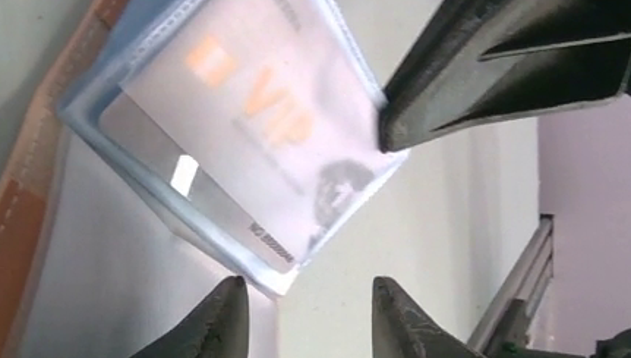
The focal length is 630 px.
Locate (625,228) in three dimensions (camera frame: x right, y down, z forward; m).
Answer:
(0.349, 0.056, 0.703)

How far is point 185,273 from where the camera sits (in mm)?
168

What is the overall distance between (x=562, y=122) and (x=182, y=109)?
64.5 cm

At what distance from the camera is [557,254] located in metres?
0.746

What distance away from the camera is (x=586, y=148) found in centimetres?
70.3

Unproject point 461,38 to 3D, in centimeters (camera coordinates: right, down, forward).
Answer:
(4.1, -3.9, 17.7)

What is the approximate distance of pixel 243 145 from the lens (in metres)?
0.160

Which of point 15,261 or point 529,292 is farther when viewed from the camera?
point 529,292

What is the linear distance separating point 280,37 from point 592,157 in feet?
2.082

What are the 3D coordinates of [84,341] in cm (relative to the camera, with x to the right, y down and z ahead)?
(-5.2, 3.6, 13.8)

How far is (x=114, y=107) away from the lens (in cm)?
13.4

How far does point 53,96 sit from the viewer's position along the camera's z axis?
13.2 centimetres

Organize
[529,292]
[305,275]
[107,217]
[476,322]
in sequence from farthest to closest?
[529,292]
[476,322]
[305,275]
[107,217]

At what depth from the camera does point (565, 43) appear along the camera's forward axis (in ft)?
0.613

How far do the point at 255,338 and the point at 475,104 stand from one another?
10.0cm

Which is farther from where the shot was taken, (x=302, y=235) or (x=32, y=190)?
(x=302, y=235)

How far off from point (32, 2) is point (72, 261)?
0.054 meters

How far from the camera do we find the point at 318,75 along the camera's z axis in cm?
16.5

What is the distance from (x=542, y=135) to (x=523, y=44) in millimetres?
574

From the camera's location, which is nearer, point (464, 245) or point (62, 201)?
point (62, 201)

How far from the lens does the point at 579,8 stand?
0.190m

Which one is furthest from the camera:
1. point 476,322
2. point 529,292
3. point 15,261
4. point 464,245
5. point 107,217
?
point 529,292

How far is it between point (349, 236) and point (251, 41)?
12.9 cm
